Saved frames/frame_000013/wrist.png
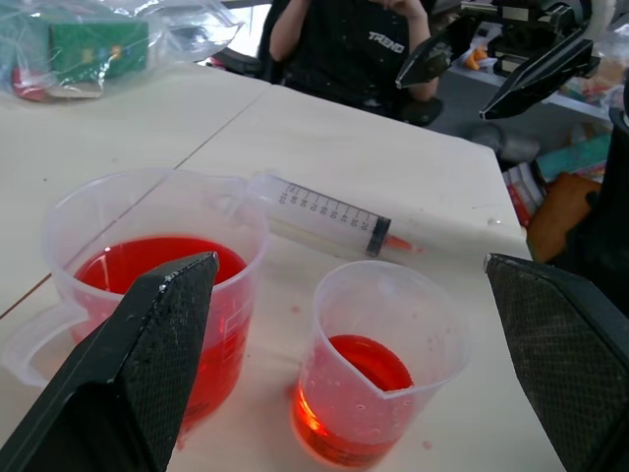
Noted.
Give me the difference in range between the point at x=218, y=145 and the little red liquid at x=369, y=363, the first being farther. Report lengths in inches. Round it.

9 in.

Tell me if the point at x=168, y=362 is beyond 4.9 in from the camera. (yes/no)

No.

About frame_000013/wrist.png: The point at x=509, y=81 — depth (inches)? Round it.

8 in.

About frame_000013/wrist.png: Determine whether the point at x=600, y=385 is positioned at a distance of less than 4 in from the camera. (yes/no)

Yes.

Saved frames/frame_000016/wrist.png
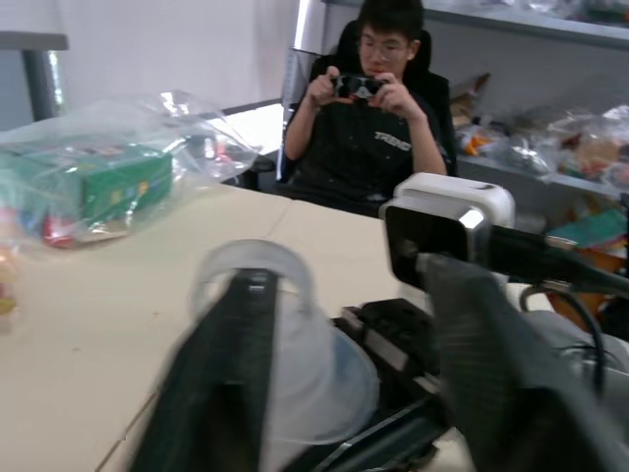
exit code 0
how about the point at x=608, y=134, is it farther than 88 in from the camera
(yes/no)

No.

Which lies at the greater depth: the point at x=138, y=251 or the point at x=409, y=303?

The point at x=138, y=251.

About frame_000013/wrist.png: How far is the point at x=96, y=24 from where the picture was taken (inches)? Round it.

18 in.

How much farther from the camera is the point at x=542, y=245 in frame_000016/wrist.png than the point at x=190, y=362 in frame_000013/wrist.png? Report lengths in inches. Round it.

2 in.

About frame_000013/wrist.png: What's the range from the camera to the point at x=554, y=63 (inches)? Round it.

8 in.

